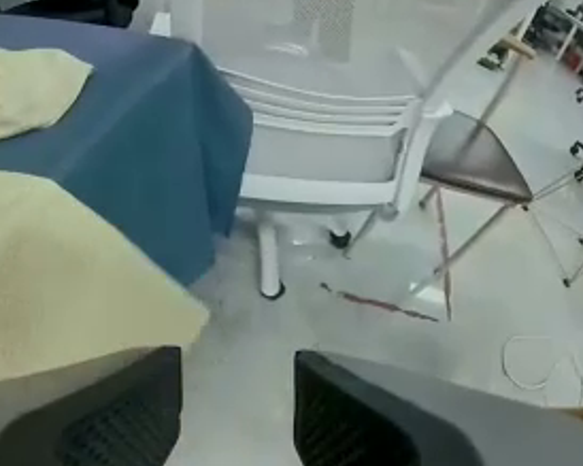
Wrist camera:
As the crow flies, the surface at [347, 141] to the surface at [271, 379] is 588 millimetres.
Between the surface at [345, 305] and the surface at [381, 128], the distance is 560 millimetres.
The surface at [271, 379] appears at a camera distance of 776 millimetres.
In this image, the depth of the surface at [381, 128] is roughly 539 millimetres.
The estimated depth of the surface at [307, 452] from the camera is 102 millimetres.
